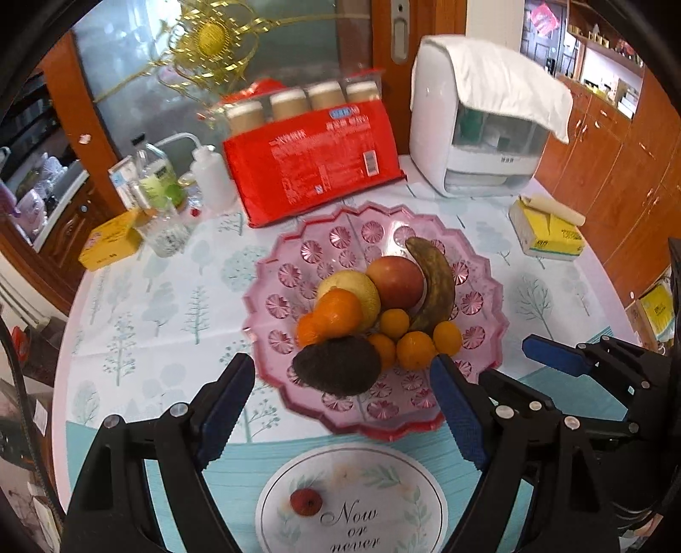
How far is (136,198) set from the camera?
1.365ft

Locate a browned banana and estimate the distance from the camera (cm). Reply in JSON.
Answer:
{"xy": [434, 285], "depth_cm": 27.4}

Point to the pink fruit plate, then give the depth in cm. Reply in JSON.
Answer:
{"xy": [481, 272], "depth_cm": 26.9}

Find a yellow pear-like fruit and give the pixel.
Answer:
(362,289)

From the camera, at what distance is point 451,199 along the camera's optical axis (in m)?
0.433

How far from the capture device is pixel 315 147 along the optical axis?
1.148 ft

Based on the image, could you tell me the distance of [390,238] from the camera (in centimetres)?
33.6

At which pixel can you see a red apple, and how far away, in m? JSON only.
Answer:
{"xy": [396, 283], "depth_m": 0.273}

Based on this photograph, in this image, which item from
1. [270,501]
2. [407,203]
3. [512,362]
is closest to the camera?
[270,501]

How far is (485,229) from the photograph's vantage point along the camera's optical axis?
1.278 ft

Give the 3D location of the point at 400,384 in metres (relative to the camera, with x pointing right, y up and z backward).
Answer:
(0.062, -0.098, -0.249)

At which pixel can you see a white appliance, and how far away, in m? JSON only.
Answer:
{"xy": [468, 149], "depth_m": 0.334}

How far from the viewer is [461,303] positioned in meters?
0.280

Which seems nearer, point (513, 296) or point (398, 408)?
point (398, 408)

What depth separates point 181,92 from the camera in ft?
1.127

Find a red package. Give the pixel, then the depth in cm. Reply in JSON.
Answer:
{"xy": [315, 166], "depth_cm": 36.6}

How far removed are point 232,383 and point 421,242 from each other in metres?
0.269

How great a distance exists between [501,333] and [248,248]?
363 mm

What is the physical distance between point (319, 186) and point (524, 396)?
0.378 m

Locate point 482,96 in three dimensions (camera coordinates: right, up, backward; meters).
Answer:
(0.193, 0.258, -0.240)

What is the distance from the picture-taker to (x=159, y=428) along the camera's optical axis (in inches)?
2.37

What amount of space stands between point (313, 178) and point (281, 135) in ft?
0.276

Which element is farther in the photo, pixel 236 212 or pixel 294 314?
pixel 236 212
